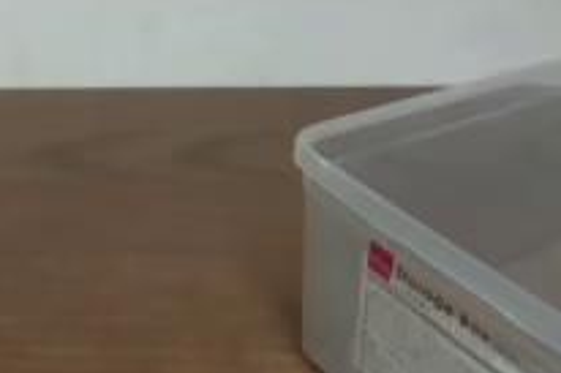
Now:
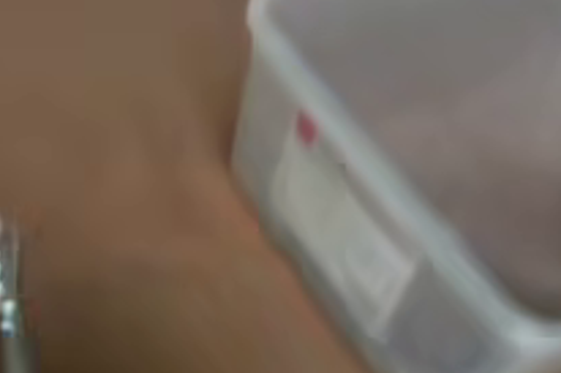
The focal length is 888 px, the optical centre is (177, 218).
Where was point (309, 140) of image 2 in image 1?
[386, 274]
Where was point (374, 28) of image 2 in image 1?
[433, 169]
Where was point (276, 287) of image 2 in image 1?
out of view
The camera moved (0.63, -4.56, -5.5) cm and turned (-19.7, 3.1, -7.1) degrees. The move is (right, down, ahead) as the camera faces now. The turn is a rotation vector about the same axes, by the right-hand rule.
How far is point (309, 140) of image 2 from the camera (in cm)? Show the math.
Same point in image 1: (386, 274)
Lens distortion: small
Corrected for the turn = (386, 274) rotated by (19.7, -3.1, 7.1) degrees = (352, -13)
Shift in y = -13 - 140 = -153 px
Pixels from centre = -13 - 218 = -231 px
Depth = (focal length × move down - pixels from centre × move ahead) / shift = (888 × (-4.56) - (-231) × (-5.5)) / (-153) = (-4049.28 - 1270.5) / (-153) = -5319.78 / (-153) = 34.8 cm
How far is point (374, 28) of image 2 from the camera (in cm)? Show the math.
Same point in image 1: (433, 169)
Lens distortion: small
Corrected for the turn = (433, 169) rotated by (19.7, -3.1, 7.1) degrees = (423, -120)
Shift in y = -120 - 28 = -148 px
Pixels from centre = -120 - 218 = -338 px
Depth = (focal length × move down - pixels from centre × move ahead) / shift = (888 × (-4.56) - (-338) × (-5.5)) / (-148) = (-4049.28 - 1859) / (-148) = -5908.28 / (-148) = 39.9 cm
